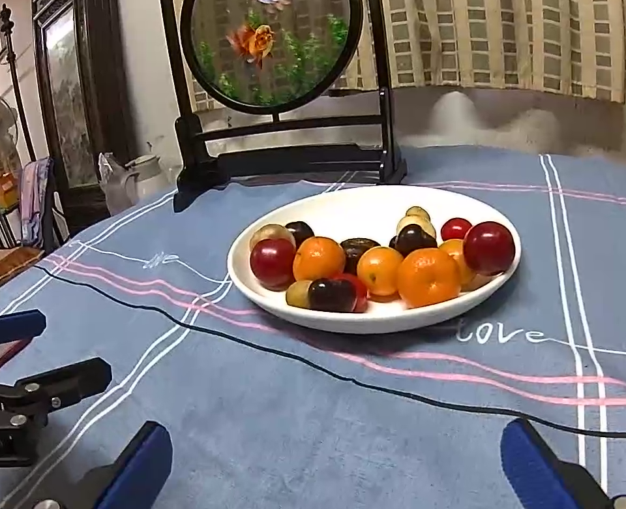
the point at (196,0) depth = 540mm
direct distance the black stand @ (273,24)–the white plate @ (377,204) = 319mm
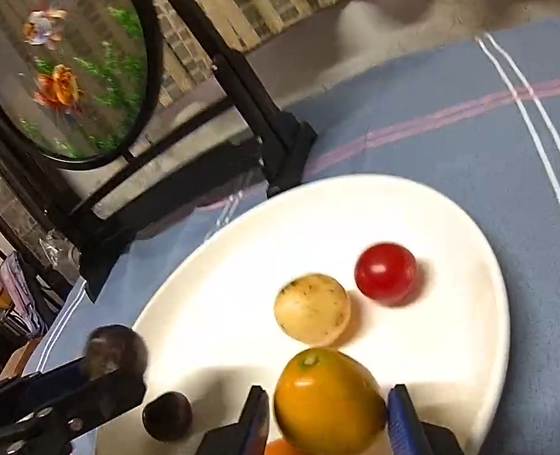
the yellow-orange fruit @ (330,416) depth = 107mm
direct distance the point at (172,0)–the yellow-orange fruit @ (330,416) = 346mm
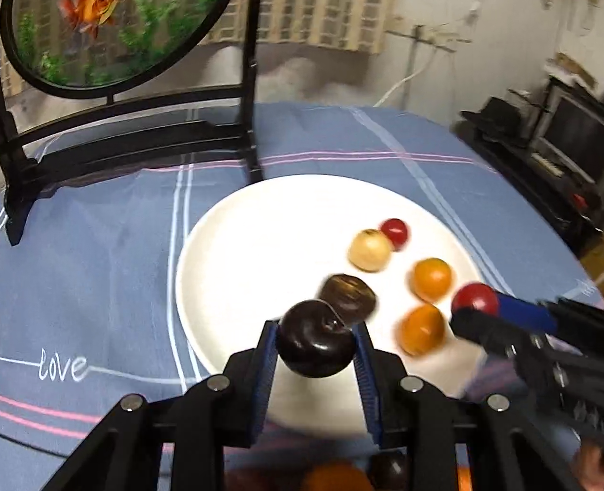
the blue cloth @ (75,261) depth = 227mm
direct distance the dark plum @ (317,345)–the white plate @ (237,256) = 160mm
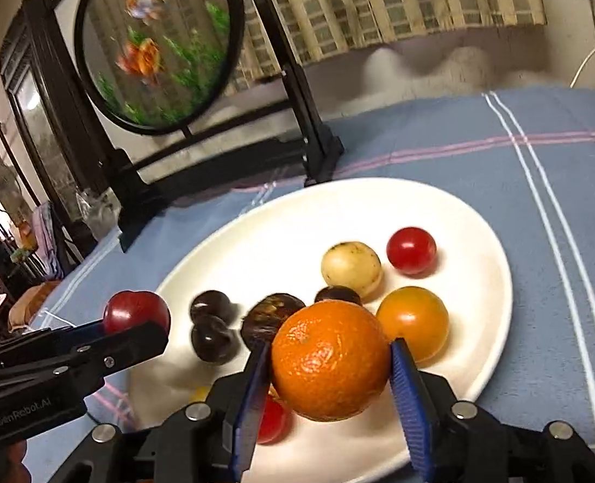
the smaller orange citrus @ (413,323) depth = 142mm
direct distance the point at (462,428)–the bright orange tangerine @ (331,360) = 48mm
